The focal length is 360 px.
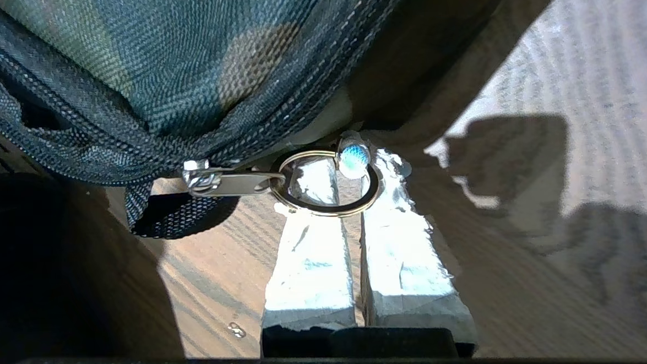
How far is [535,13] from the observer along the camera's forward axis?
0.645 feet

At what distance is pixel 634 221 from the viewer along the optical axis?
0.20m

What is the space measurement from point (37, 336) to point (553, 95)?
1.381ft

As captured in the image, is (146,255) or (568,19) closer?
(568,19)

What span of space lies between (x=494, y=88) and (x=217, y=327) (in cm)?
28.3

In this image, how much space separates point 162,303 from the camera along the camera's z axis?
1.068 ft

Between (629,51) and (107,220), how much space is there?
404 mm

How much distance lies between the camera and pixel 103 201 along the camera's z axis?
0.33m

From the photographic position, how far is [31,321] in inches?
11.60

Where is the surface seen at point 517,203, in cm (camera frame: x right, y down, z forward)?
(11.6, 1.3, 21.4)

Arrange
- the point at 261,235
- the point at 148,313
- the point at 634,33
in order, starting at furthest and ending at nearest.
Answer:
the point at 148,313 > the point at 261,235 > the point at 634,33

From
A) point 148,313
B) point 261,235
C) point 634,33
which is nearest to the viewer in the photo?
point 634,33

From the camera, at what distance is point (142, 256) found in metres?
0.32

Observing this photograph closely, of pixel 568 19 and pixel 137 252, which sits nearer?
pixel 568 19

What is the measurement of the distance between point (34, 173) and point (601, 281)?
1.347 ft

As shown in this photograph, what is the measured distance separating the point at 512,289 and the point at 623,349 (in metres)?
0.07

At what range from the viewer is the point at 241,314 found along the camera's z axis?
0.971 ft

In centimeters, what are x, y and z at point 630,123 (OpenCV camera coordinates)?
(16.5, -3.1, 19.2)

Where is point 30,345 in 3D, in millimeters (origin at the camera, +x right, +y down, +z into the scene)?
(-238, 133, 283)

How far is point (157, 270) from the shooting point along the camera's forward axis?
12.61 inches

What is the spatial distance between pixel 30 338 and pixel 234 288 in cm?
17.2

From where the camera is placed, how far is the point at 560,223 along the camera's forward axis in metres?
0.21

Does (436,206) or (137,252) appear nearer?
(436,206)
